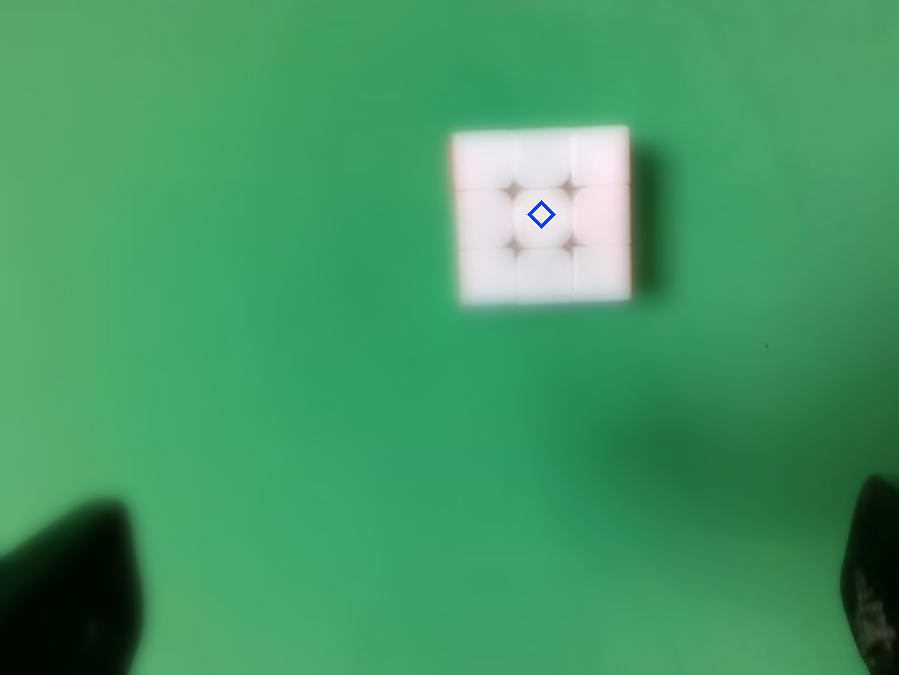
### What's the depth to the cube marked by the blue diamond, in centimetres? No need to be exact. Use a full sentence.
Relative to the camera, the cube marked by the blue diamond sits at a depth of 28 centimetres.

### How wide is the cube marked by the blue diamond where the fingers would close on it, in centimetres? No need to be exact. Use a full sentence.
The span of the cube marked by the blue diamond from edge to edge is 6 centimetres.

